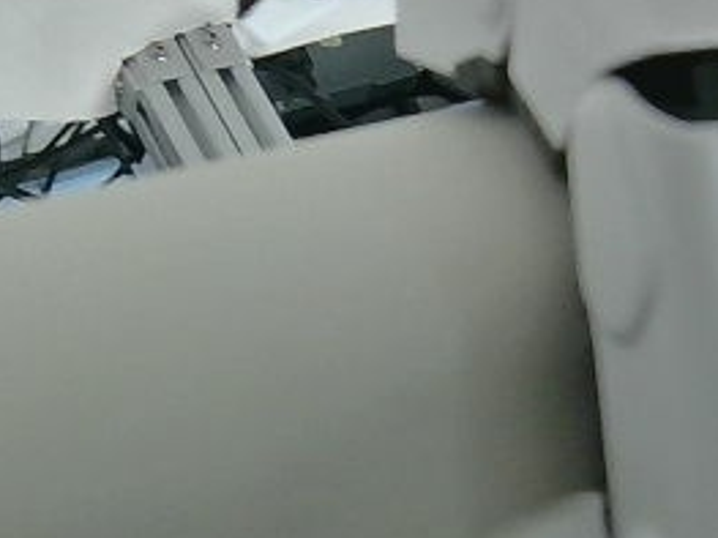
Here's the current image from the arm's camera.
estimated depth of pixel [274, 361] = 4.2 inches
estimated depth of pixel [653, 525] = 3.7 inches
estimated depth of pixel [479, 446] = 4.3 inches
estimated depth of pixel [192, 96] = 26.8 inches
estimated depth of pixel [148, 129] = 27.4 inches
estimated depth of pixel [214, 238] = 4.5 inches
